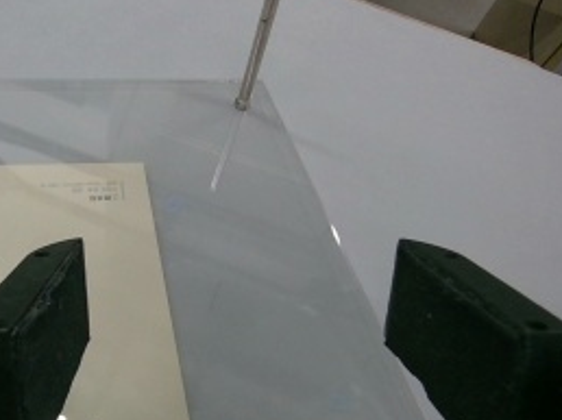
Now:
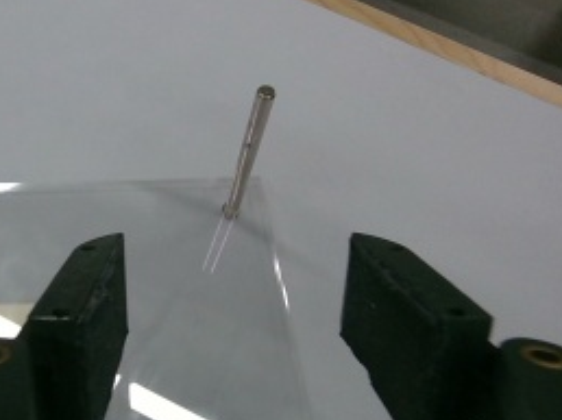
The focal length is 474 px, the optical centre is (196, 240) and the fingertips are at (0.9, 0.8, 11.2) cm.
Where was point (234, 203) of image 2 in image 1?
[245, 92]
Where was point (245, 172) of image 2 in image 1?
[258, 54]
